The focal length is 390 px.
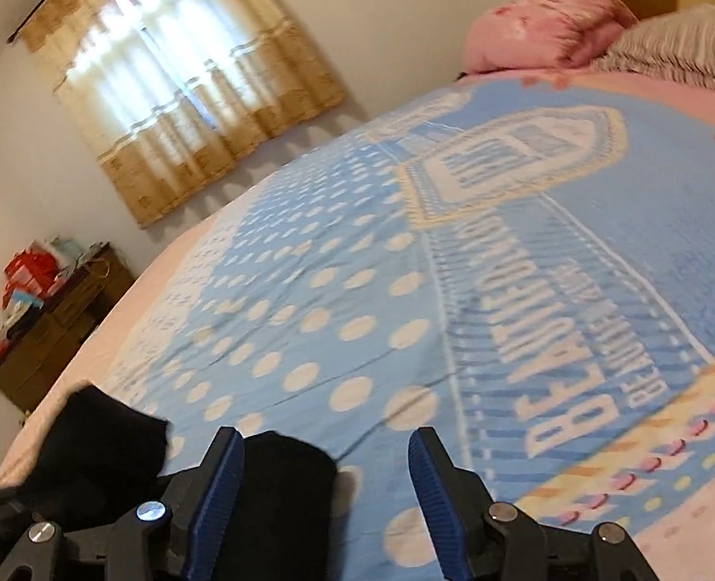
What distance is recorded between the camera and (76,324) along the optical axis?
6.256 ft

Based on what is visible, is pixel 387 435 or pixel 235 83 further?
pixel 235 83

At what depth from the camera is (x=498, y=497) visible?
0.466ft

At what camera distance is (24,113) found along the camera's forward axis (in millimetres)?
1826

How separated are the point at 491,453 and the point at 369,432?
0.075 m

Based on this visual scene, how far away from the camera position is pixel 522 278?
0.252 meters

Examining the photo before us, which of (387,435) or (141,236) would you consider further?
(141,236)

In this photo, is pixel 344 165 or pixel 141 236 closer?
pixel 344 165

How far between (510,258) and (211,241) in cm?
85.4

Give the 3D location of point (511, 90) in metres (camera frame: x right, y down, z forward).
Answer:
(0.345, -0.446, 0.726)

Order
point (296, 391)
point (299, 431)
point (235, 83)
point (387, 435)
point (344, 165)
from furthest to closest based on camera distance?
point (235, 83) → point (344, 165) → point (296, 391) → point (299, 431) → point (387, 435)

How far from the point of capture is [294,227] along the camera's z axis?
632 millimetres

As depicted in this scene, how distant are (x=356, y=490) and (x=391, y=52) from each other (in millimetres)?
2314

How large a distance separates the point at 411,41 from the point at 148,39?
155.8 centimetres

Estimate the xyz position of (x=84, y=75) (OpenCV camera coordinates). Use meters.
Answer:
(-1.704, -1.485, 1.766)

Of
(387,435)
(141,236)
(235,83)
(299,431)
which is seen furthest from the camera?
(141,236)

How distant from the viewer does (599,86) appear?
1.672ft

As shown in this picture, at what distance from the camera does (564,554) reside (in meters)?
0.059

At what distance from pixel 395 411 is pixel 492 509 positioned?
0.146 m

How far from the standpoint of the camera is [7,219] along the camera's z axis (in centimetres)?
200.3

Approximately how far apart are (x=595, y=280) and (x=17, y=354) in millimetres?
2308

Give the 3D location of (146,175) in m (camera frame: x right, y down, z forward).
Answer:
(-1.328, -0.777, 2.150)

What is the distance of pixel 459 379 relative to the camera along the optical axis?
210 millimetres
